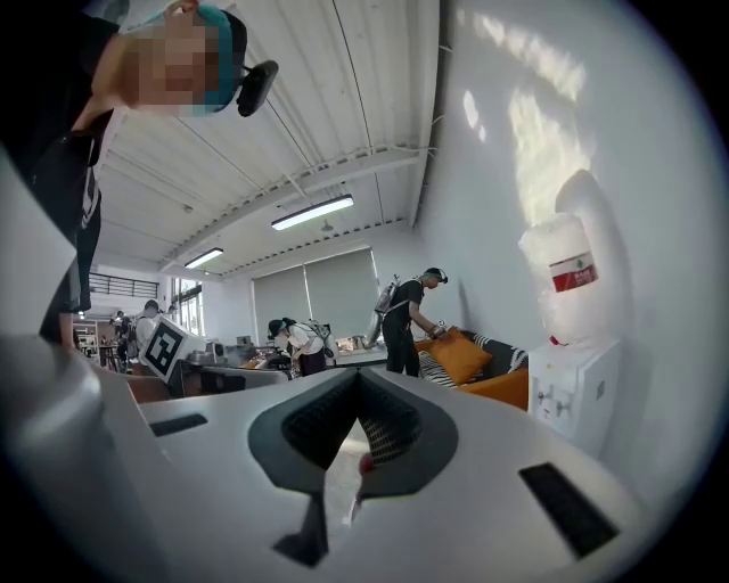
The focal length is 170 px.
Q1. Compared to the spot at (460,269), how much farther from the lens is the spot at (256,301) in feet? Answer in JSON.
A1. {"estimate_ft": 7.2}

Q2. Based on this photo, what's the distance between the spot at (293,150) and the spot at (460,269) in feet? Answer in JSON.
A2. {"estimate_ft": 7.5}

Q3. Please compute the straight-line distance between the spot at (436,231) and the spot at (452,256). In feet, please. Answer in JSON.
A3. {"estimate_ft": 1.9}

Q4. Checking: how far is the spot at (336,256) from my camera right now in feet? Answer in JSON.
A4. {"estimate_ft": 12.6}

